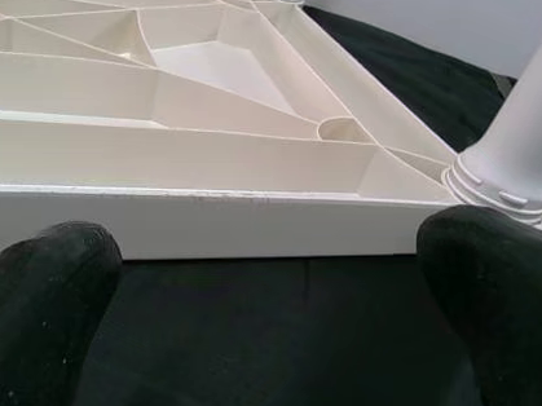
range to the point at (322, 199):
21.2 cm
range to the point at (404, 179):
27.1 cm
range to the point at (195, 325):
19.5 cm
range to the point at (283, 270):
23.2 cm
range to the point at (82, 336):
7.8 cm
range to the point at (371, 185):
27.8 cm
